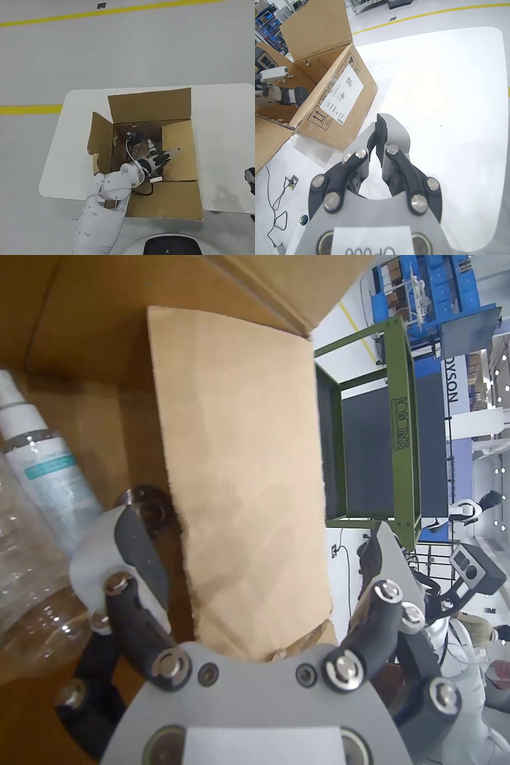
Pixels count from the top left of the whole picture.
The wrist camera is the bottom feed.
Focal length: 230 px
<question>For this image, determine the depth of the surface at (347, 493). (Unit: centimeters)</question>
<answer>121.8 centimeters.</answer>
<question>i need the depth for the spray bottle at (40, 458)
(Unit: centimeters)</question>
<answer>14.2 centimeters.</answer>
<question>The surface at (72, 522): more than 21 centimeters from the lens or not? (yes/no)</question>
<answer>No.</answer>
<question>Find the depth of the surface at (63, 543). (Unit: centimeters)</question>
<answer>15.5 centimeters.</answer>
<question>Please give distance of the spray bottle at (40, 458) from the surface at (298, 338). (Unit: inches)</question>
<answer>7.8 inches.</answer>
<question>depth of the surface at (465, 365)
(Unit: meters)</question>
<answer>4.331 meters.</answer>
